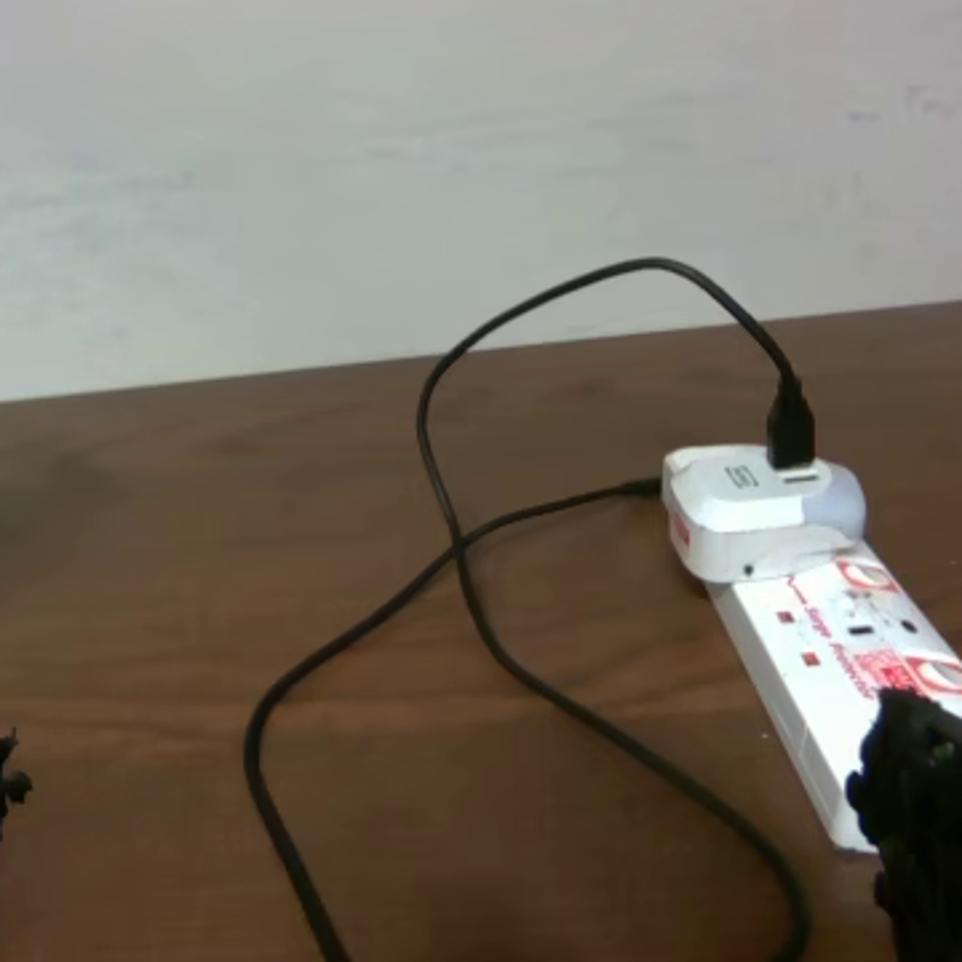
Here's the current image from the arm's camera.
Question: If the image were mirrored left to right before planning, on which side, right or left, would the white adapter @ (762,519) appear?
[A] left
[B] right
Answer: [A]

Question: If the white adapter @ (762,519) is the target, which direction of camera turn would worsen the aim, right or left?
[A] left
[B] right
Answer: [A]

